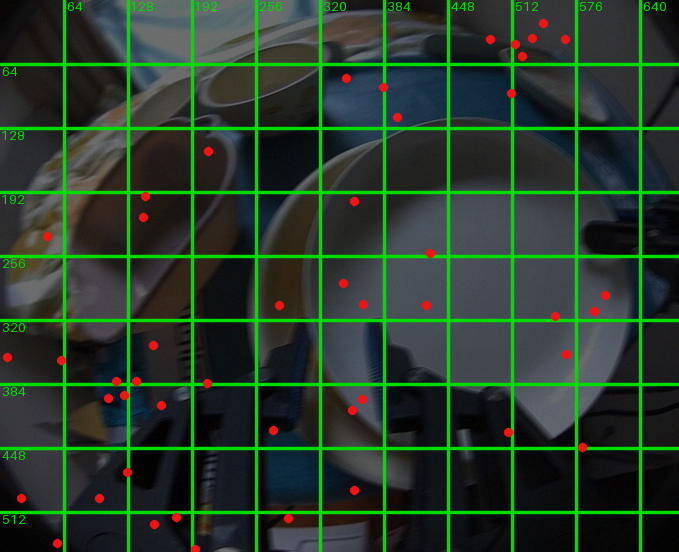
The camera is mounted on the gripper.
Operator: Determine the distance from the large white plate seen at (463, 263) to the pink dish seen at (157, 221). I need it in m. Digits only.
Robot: 0.233
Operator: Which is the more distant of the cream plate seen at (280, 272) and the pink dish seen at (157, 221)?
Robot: pink dish
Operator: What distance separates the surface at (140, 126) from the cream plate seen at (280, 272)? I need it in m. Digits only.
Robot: 0.259
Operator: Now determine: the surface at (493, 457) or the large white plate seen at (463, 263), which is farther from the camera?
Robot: large white plate seen at (463, 263)
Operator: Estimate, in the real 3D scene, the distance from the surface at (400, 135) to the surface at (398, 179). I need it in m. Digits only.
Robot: 0.026
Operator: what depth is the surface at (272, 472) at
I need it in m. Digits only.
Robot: 0.111
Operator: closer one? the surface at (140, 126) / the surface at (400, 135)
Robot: surface at (400, 135)
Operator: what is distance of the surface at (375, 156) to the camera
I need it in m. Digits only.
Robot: 0.132
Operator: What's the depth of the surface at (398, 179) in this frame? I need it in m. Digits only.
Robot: 0.139
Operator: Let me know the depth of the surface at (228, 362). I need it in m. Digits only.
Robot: 0.140
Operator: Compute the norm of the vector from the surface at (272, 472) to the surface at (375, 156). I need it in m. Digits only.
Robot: 0.191
